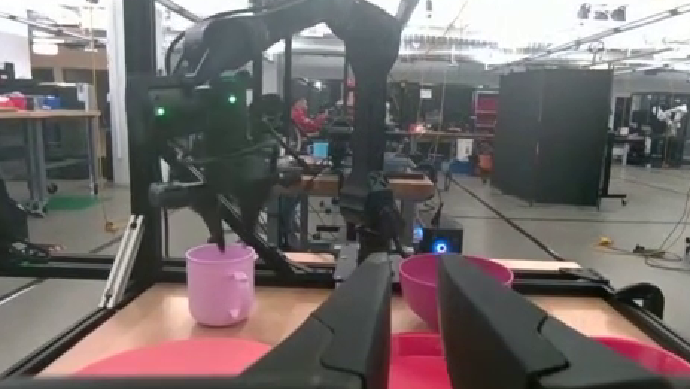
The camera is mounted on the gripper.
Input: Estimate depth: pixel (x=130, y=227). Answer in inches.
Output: 29.2 inches.
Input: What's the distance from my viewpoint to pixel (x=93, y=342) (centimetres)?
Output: 58.0 centimetres.
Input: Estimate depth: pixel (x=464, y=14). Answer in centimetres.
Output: 511.3 centimetres.
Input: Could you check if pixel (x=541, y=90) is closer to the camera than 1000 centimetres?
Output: Yep.
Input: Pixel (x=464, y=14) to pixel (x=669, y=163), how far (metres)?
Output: 3.005 metres.
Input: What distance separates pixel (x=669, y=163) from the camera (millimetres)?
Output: 5385 millimetres.
